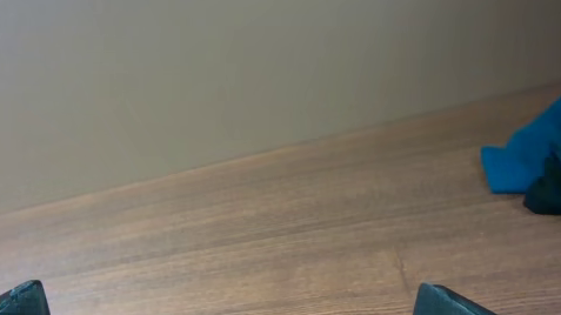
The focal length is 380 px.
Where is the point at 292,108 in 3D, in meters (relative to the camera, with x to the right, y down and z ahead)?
(0.016, -0.075, 0.595)

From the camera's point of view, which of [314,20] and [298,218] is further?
[314,20]

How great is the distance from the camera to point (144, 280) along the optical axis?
40.8 centimetres

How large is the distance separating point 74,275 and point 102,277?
4.9 centimetres

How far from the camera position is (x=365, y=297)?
322 mm

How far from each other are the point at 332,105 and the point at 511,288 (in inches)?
14.03

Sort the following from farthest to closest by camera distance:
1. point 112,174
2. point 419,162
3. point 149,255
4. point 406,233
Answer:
1. point 112,174
2. point 419,162
3. point 149,255
4. point 406,233

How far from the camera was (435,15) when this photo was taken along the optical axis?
544mm

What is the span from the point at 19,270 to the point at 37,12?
0.364 metres

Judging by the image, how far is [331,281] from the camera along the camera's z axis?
1.142ft

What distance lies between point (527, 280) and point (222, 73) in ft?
1.422

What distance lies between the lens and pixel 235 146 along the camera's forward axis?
2.039 feet

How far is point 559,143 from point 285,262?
284 mm

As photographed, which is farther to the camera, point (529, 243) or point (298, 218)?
point (298, 218)

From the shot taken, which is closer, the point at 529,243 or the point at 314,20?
the point at 529,243

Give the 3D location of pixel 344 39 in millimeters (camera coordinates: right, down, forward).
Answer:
(88, -166, 550)

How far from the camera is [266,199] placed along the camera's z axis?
49.8 cm

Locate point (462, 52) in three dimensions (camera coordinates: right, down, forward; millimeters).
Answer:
(256, -149, 569)

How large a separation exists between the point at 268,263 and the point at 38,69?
46.1 cm

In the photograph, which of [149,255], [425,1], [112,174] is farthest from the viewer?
[112,174]

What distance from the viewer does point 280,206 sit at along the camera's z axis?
0.476m

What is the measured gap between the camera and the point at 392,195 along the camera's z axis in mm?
443

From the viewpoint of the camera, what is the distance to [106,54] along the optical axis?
1.776 feet
